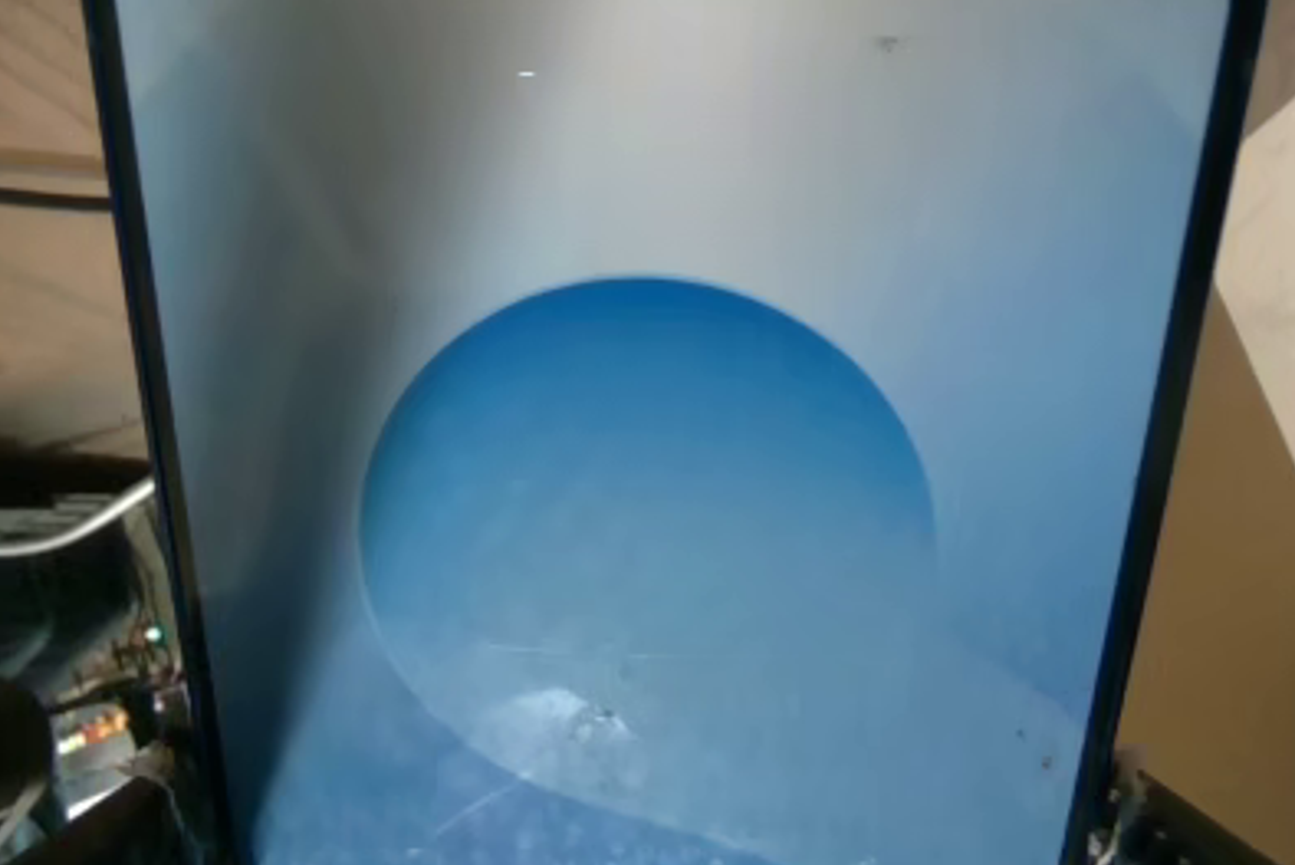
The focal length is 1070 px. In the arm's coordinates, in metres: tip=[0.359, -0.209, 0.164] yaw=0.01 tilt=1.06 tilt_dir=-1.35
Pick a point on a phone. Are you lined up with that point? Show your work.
Phone: at (672, 175)
Spot straight below the gripper: (645, 819)
Offset right in the image: about 0.020 m
Offset up in the image: about 0.026 m
Image right, in the arm's axes = (cos(yaw), sin(yaw)) = (cos(0.01), sin(0.01)) = (1.000, 0.010)
Image up, in the arm's axes = (-sin(yaw), cos(yaw)) = (-0.010, 1.000)
Move = offset right * image right + offset up * image up = 0.020 * (1.000, 0.010) + 0.026 * (-0.010, 1.000) = (0.020, 0.026) m
Target = tip + move = (0.359, -0.209) + (0.020, 0.026) = (0.379, -0.183) m
Distance to move = sqrt(0.020^2 + 0.026^2) = 0.033 m
Lined up (within 0.02 m)? 0.033 >= 0.02, so no
